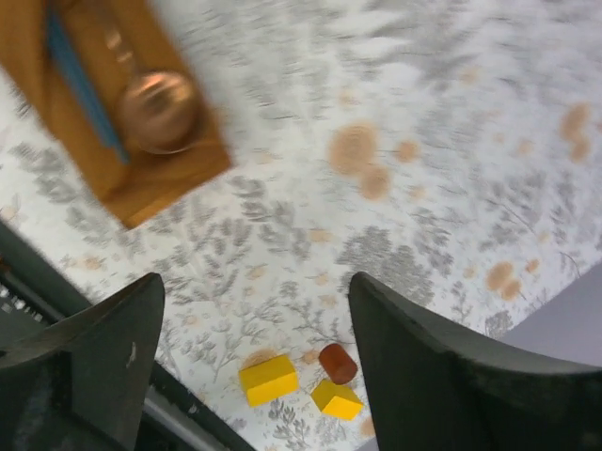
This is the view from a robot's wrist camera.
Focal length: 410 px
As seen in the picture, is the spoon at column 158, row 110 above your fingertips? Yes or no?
yes
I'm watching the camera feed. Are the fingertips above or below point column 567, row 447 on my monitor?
above
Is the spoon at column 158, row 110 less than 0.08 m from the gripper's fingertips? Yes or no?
no
